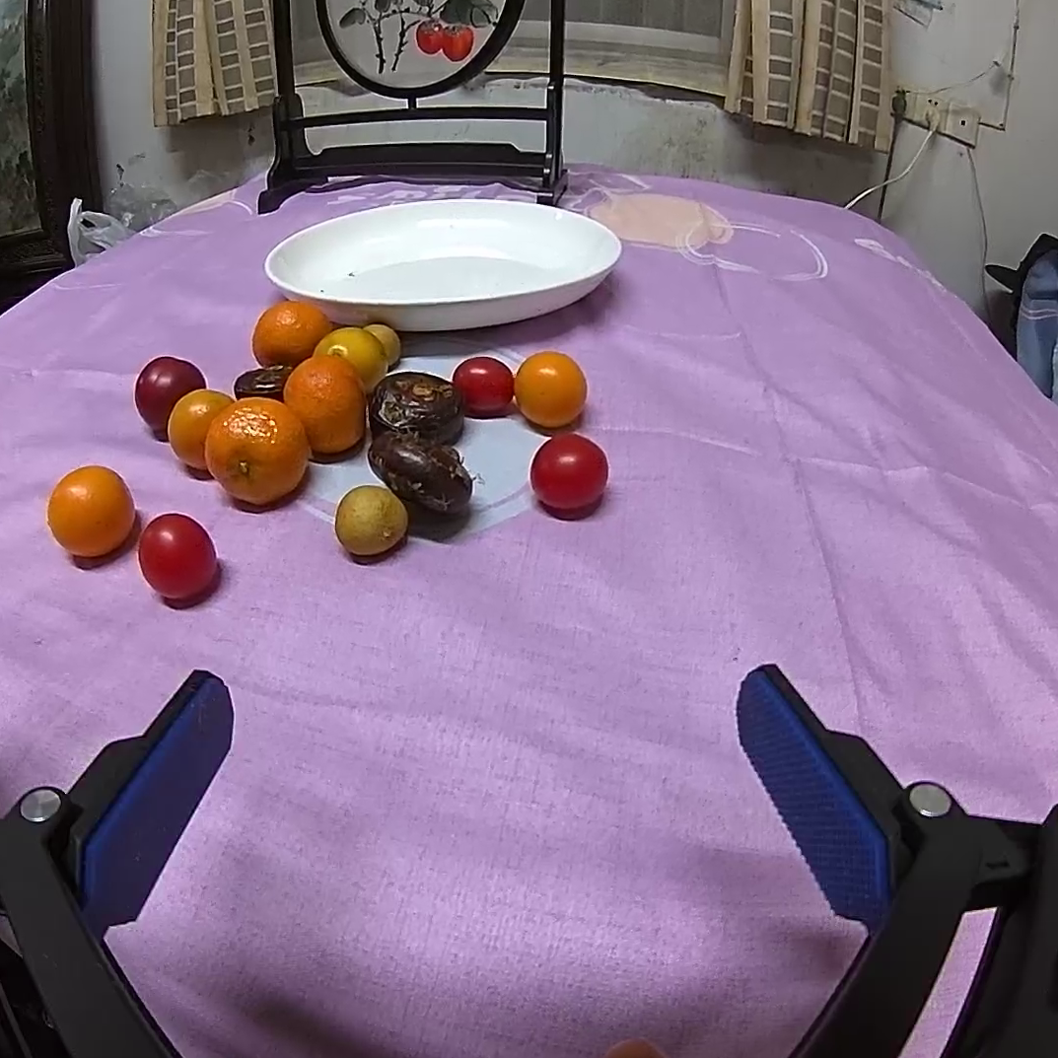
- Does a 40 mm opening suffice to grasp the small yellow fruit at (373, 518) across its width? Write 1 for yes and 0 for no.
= 1
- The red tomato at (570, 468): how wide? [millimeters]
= 30
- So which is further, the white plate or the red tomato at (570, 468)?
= white plate
